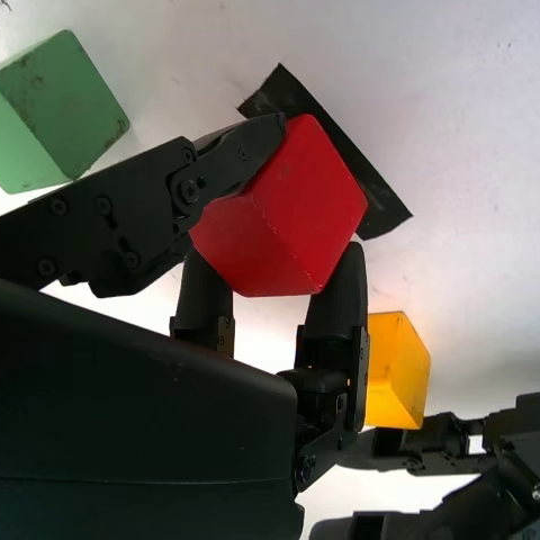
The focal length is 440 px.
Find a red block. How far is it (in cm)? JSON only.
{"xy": [264, 253], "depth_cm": 13.5}
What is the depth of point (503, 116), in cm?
14.6
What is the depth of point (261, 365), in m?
0.350
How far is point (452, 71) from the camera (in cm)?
14.1
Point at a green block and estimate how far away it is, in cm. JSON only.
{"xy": [42, 115], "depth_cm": 17.0}
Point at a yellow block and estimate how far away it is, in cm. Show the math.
Pixel: (399, 365)
Endpoints: (396, 427), (399, 311)
Span in the image = √((399 − 396)² + (427 − 311)²) = 116 px
Physical span ≈ 6.1 cm
Depth = focal length × physical span ÷ span in the image = 440 × 6.1 ÷ 116 = 23.1 cm
